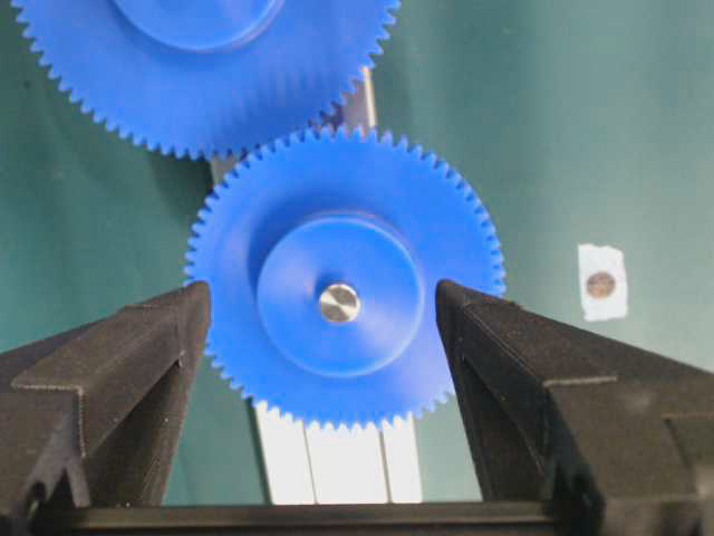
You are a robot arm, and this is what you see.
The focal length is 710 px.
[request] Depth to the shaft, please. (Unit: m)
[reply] 0.218 m
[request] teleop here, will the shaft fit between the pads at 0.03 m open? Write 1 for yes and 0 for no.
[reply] 1
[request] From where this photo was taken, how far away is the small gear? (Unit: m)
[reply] 0.219 m
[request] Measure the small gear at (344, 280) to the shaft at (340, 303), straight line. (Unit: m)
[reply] 0.007 m
